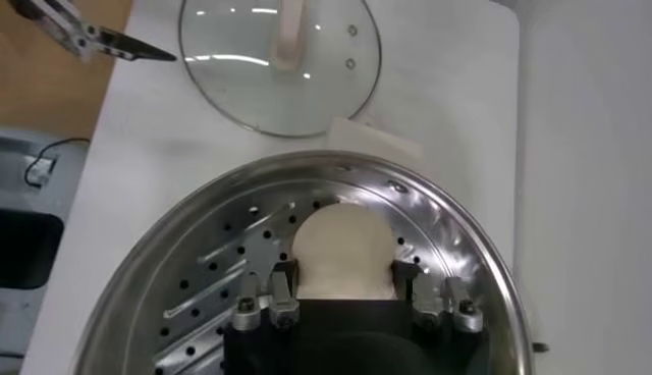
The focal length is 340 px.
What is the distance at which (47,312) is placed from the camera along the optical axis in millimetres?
363

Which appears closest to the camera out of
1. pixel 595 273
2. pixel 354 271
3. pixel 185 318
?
pixel 354 271

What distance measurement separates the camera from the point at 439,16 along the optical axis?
55.6 centimetres

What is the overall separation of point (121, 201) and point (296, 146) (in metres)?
0.22

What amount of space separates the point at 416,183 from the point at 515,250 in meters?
0.35

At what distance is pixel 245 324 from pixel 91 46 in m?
0.27

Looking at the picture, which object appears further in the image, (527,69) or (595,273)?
(527,69)

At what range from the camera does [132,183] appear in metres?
0.41

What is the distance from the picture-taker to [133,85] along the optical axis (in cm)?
42.7

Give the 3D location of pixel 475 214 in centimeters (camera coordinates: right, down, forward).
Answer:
(21.8, 3.4, 50.5)

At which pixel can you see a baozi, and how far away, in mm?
(341, 247), 228 mm

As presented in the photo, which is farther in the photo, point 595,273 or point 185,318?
point 595,273

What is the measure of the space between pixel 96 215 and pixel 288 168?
29.4cm

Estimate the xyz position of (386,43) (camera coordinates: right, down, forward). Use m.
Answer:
(0.088, -0.229, 0.521)

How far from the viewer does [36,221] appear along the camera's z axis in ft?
2.53

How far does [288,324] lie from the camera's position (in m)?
0.15

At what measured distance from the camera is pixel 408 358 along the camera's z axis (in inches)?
5.05

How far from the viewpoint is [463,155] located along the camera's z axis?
1.698 ft
